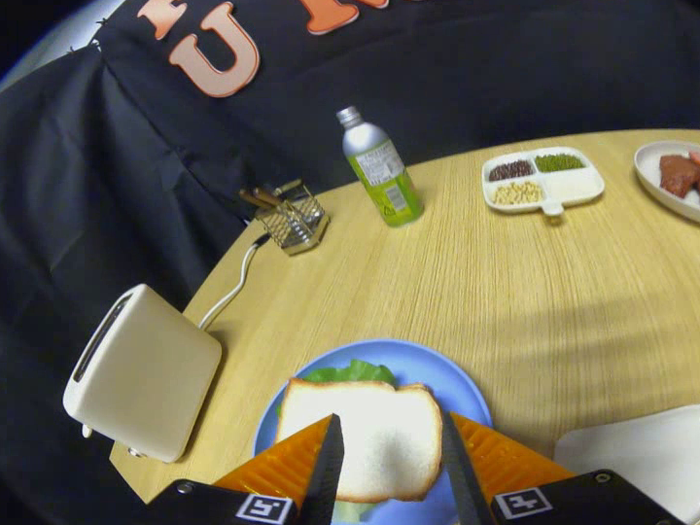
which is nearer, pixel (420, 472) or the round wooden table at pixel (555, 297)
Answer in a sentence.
That's pixel (420, 472).
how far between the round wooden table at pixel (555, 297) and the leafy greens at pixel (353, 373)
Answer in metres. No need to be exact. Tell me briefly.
approx 0.20 metres
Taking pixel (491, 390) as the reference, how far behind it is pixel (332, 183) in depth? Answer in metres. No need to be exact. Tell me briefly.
Just about 0.70 metres.
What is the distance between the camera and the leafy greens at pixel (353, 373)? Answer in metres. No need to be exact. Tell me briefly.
Somewhere near 0.26 metres.
